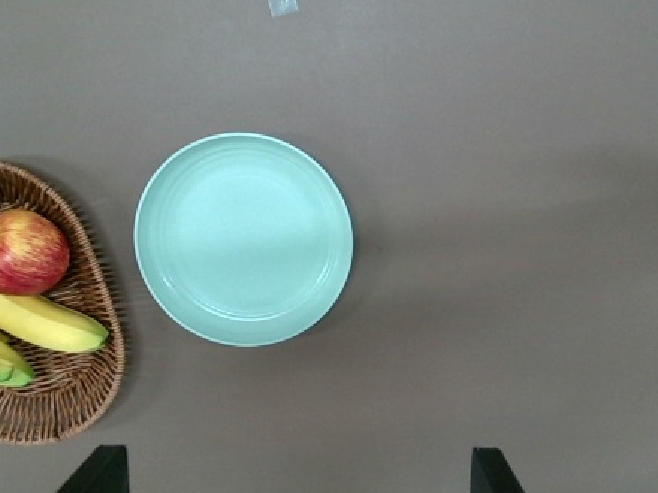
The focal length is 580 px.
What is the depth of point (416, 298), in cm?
56.1
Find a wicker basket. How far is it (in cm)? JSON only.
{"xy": [72, 390], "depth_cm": 57.0}
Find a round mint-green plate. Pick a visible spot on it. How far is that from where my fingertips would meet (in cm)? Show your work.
Where the fingertips would meet: pixel (301, 459), depth ≈ 16.4 cm
Round mint-green plate: pixel (241, 223), depth ≈ 54.2 cm
Forward = object depth − fingertip depth = 54.2 − 16.4 = 37.8 cm
Right of the fingertips ≈ -8.0 cm
Down from the fingertips ≈ -7.9 cm
Distance = √(forward² + right² + down²) = √(37.8² + (-8.0)² + (-7.9)²) = 39.4 cm
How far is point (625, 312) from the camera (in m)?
0.565
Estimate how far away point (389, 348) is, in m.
0.573
